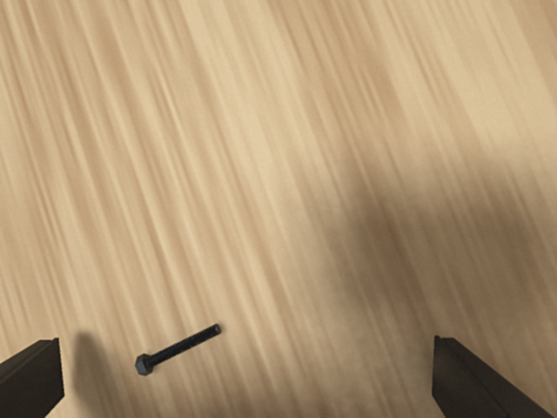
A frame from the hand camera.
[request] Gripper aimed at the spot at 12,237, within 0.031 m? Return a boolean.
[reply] False
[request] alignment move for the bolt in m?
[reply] Left 0.02 m, then up 0.00 m
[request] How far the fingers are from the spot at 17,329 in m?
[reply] ~0.06 m
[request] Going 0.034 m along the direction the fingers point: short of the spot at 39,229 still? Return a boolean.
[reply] False
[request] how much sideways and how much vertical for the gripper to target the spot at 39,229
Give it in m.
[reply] Left 0.06 m, then up 0.03 m
